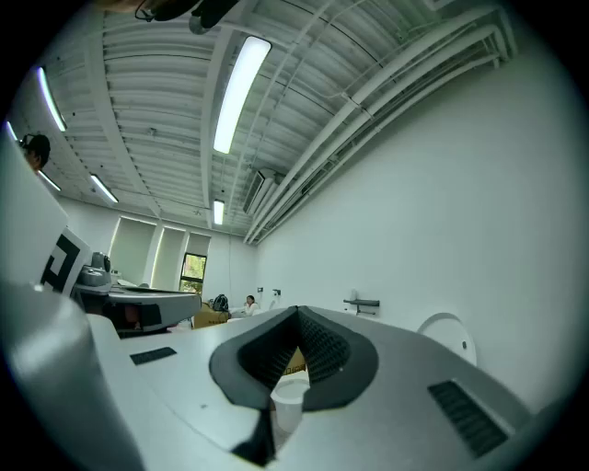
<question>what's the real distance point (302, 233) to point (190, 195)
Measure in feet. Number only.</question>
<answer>9.7</answer>
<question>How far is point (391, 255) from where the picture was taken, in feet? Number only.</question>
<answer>3.5</answer>
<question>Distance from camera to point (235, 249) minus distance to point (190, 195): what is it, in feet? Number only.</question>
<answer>6.0</answer>
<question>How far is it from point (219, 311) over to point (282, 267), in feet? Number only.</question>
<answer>7.0</answer>
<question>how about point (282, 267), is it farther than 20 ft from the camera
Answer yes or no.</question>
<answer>no</answer>
